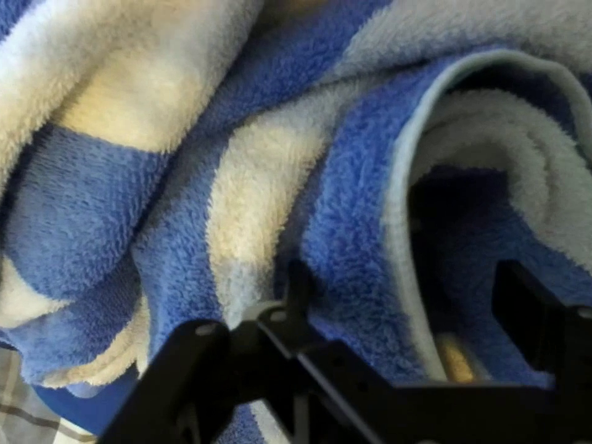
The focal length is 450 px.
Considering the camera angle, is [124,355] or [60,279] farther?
[124,355]

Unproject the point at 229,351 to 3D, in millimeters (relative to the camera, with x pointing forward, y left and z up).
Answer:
(114, 17, -32)

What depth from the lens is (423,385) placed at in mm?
95

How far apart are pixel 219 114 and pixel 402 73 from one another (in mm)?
68

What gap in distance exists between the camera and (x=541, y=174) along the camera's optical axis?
16.6cm

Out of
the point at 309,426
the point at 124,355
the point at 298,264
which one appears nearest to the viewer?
the point at 309,426

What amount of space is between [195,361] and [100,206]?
0.307 feet

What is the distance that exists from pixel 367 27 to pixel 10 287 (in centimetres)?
18.6

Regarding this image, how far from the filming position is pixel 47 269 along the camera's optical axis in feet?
0.620

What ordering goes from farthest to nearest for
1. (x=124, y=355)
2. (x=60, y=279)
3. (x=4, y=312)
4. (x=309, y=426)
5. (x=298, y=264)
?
(x=124, y=355) → (x=4, y=312) → (x=60, y=279) → (x=298, y=264) → (x=309, y=426)

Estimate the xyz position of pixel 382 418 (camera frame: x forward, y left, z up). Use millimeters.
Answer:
(75, -14, -33)

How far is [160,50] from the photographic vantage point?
0.509 feet

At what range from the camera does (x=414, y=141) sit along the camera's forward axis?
0.435 ft

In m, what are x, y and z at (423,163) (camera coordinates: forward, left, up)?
(0.171, -0.049, 0.022)

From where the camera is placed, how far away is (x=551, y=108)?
0.173 metres

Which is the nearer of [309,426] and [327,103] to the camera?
[309,426]

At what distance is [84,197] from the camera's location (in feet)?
0.564

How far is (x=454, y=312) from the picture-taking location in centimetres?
21.2

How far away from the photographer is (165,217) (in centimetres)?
17.7

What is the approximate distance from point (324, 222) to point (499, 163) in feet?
0.254

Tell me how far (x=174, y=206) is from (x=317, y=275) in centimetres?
6.5

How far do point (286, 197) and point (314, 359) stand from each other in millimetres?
76

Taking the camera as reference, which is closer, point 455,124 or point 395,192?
point 395,192
